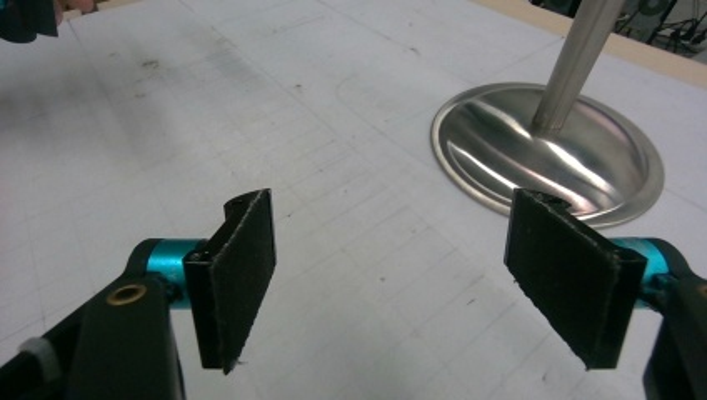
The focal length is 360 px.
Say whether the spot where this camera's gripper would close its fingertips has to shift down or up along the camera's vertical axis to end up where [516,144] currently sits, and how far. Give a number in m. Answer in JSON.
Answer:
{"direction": "up", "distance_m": 0.043}

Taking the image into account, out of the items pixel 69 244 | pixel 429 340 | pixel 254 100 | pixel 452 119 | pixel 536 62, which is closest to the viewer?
pixel 429 340

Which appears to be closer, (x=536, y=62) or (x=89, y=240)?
(x=89, y=240)

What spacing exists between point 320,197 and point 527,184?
0.126 metres

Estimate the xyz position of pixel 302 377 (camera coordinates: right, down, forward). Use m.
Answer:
(-0.022, 0.078, 0.157)

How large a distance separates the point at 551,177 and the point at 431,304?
0.368 feet

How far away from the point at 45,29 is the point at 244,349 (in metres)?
0.192

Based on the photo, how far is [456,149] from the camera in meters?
0.243

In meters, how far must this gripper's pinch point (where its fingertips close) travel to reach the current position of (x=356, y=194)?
0.115

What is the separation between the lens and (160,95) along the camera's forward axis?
310 mm

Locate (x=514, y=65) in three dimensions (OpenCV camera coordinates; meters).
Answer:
(0.143, -0.118, 0.319)

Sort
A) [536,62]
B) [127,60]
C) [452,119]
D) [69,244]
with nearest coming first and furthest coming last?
[69,244], [452,119], [536,62], [127,60]

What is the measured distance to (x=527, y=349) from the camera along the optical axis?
161 millimetres

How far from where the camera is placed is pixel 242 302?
0.078 metres

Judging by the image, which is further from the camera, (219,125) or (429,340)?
(219,125)

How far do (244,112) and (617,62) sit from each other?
12.76 inches

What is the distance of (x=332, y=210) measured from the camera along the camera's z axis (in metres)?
0.218

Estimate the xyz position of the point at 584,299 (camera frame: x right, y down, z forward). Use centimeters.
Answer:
(4.7, 2.0, 7.4)

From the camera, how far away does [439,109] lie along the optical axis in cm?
28.0

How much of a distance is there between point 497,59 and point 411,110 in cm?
11.4

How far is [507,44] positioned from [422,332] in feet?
0.979

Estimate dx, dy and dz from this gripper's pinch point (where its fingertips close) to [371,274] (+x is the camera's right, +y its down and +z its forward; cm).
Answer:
(0.1, 3.2, 7.7)

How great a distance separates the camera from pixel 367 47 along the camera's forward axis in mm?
352

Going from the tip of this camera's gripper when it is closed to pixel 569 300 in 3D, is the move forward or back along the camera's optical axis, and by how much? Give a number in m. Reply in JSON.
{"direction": "back", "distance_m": 0.034}

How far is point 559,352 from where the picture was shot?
15.9 centimetres

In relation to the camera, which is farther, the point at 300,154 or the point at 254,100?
the point at 254,100

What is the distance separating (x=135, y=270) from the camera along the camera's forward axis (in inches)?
2.80
